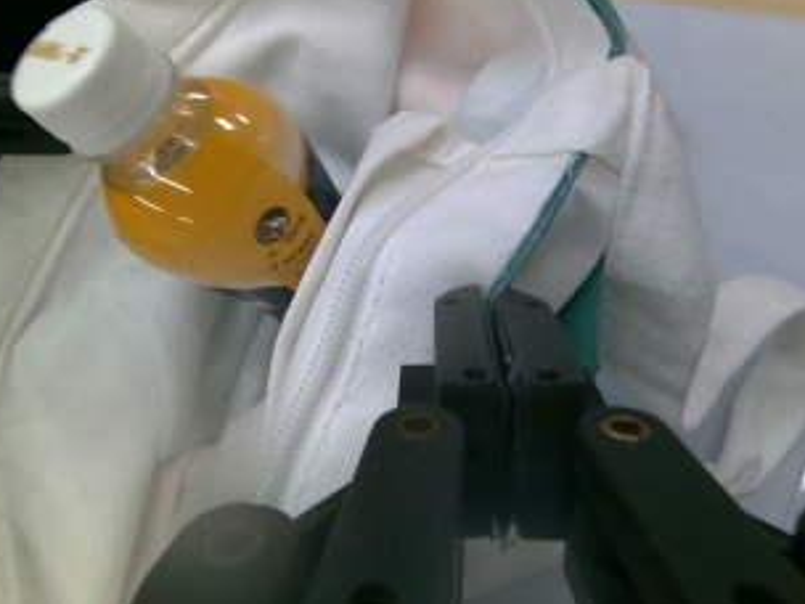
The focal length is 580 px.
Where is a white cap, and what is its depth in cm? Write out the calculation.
Pixel: (91, 78)
Opposite edges: (37, 36), (147, 128)
Size in pixels = √((147 − 37)² + (128 − 36)²) = 143 px
Actual size ≈ 3.1 cm
Distance from the camera = focal length × actual size / size in pixels = 580 × 3.1 / 143 = 12.6 cm
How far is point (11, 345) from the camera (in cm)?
25.4
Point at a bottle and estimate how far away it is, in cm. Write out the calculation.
Pixel: (221, 192)
Opposite edges: (123, 240), (206, 78)
Size in pixels = √((206 − 123)² + (240 − 78)²) = 182 px
Actual size ≈ 4.9 cm
Distance from the camera = focal length × actual size / size in pixels = 580 × 4.9 / 182 = 15.6 cm
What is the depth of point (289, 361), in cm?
12.4
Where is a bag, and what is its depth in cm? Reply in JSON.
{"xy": [112, 403], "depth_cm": 23.5}
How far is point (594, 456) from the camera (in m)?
0.066
